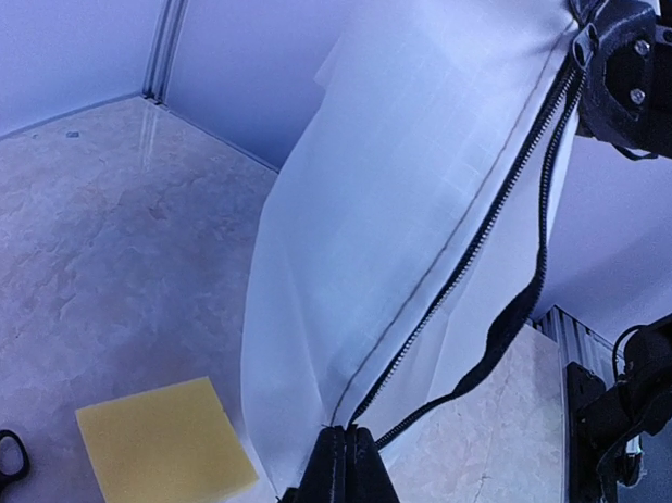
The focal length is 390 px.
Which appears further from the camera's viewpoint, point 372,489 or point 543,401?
point 543,401

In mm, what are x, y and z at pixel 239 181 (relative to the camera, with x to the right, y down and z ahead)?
(-112, -81, 435)

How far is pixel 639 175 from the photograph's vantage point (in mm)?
378

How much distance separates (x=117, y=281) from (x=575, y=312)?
0.585m

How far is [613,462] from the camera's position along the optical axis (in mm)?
294

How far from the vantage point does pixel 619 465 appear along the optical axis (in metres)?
0.302

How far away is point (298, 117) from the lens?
0.521 m

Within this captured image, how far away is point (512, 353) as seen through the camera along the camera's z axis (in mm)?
389

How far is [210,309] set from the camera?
0.949 feet

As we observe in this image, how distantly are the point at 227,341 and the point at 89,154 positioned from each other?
0.283 meters

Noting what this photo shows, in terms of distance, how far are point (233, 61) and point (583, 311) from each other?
0.648 metres

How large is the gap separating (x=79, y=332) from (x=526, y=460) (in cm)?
38.0

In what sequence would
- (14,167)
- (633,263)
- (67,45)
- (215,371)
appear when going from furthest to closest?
(633,263)
(67,45)
(14,167)
(215,371)

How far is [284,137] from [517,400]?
1.498 feet

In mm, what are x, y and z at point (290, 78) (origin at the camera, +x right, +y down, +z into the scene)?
(-63, -241, 497)

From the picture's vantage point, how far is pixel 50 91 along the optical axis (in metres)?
0.387

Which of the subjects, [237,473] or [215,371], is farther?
[215,371]

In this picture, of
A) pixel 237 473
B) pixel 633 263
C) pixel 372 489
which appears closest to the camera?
pixel 372 489

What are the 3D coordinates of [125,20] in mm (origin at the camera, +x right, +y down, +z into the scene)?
(-307, -337, 431)

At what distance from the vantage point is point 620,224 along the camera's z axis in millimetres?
417

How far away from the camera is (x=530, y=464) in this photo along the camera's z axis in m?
0.278

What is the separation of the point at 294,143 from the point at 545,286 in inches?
16.57

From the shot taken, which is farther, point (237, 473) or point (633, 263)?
point (633, 263)
